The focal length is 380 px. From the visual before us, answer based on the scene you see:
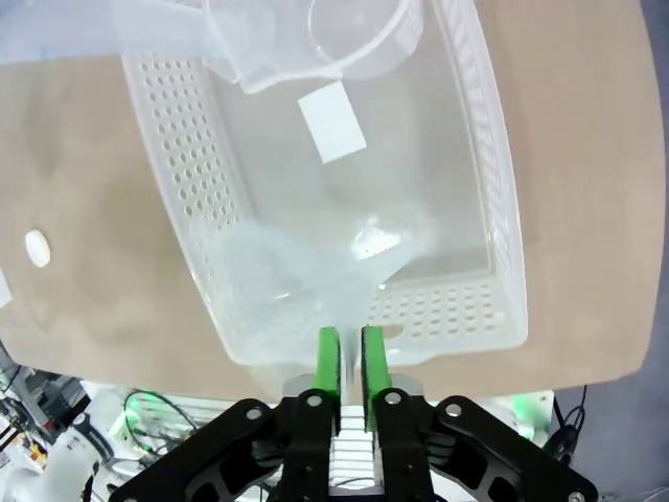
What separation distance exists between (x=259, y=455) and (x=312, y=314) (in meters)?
0.219

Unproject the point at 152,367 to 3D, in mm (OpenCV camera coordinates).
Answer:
(-245, 149, 447)

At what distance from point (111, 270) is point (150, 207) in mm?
118

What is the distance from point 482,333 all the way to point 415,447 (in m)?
0.158

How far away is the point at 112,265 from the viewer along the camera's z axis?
15.44 inches

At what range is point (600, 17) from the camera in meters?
0.180

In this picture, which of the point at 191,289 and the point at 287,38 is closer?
the point at 287,38

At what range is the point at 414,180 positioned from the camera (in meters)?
0.268

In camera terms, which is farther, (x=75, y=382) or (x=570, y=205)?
(x=75, y=382)

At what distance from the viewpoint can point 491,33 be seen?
8.30 inches

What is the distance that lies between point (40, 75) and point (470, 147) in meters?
0.482

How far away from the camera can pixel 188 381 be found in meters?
0.433

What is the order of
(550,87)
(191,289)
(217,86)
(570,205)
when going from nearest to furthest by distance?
1. (550,87)
2. (570,205)
3. (217,86)
4. (191,289)

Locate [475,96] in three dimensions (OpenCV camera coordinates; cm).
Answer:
(9.1, -10.4, 22.1)

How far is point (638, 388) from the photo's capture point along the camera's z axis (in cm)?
112.0

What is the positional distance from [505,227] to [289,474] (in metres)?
0.178

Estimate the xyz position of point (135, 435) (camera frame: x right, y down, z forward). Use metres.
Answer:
(-0.478, 0.427, 0.739)

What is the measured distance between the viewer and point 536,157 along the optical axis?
236mm

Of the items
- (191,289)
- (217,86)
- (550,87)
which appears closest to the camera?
(550,87)

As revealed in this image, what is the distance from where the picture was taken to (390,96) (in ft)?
0.816

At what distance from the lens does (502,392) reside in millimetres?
316

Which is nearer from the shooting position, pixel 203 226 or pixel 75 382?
pixel 203 226

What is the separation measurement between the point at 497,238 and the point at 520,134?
0.251 feet
